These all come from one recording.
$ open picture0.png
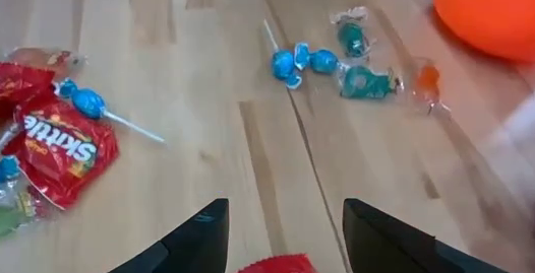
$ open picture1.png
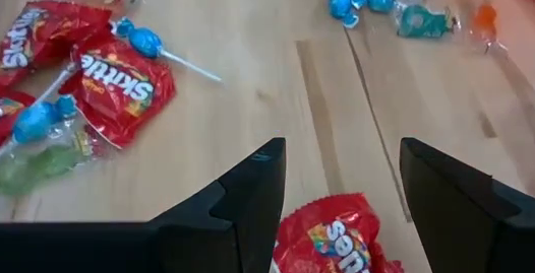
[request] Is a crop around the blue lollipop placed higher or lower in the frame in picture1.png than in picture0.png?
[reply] higher
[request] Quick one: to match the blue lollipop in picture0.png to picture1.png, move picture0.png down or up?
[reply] up
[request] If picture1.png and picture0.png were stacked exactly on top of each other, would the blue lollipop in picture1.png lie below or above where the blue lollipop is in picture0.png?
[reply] above
